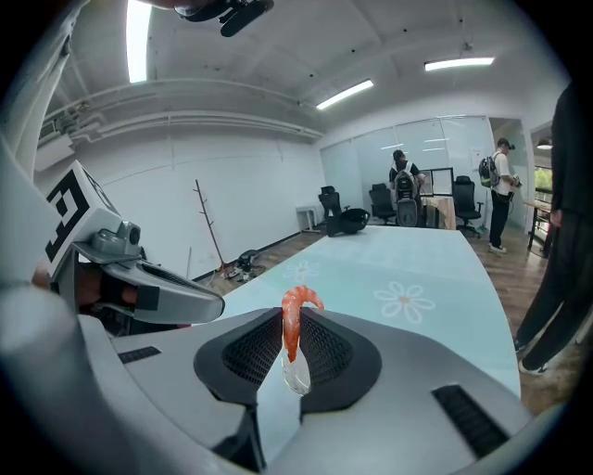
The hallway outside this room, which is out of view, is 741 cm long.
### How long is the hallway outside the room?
The hallway is 741 cm long.

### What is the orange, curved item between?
It is between the black, textured jaws of the gripper.

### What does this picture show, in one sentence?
A fisheye view of a white-walled room shows a gripper holding an orange shrimp-like item near a pale blue table with flower patterns, with people standing in the background.

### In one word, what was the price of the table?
Unknown

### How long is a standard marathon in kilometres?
A standard marathon is about 42.2 kilometres long.

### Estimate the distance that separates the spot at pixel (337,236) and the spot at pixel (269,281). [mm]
~540 millimeters.

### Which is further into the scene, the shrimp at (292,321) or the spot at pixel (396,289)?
The spot at pixel (396,289).

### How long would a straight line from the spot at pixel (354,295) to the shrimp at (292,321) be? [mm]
~326 millimeters.

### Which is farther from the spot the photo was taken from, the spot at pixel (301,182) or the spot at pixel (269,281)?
The spot at pixel (301,182).

